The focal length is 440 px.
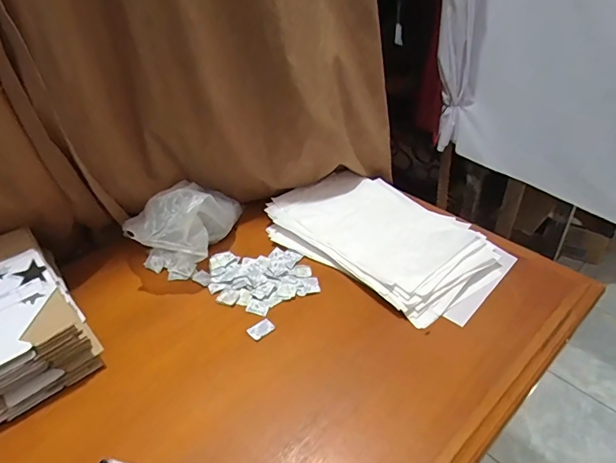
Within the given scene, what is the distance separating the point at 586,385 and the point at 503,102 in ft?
3.511

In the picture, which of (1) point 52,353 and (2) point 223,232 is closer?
(1) point 52,353

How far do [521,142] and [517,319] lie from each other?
56.8 cm

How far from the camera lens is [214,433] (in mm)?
620

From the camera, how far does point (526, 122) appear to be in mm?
1070

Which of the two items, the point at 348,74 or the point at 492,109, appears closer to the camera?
the point at 348,74

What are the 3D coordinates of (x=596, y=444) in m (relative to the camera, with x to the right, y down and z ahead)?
(0.886, 0.654, 1.366)

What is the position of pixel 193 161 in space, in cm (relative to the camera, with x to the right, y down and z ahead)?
(-23.3, -14.1, 90.5)

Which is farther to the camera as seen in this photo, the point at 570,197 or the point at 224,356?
the point at 570,197

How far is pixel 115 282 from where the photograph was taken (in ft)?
2.844

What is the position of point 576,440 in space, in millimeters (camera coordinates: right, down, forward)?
(829, 645, 1371)

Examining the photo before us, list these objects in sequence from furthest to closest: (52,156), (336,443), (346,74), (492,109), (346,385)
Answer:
1. (492,109)
2. (346,74)
3. (52,156)
4. (346,385)
5. (336,443)

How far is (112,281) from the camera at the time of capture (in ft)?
2.861

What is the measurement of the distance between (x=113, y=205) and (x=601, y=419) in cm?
158.0

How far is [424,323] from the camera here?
74.7cm

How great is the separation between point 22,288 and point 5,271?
5.6 cm

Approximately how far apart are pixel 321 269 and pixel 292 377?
239 millimetres

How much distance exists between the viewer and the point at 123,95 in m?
0.779

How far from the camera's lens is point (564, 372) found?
5.070 ft

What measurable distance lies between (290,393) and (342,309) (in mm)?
177

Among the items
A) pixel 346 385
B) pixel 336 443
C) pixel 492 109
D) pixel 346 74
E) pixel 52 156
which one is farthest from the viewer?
pixel 492 109

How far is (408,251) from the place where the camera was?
86.5 centimetres

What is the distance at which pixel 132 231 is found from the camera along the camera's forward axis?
0.822 m
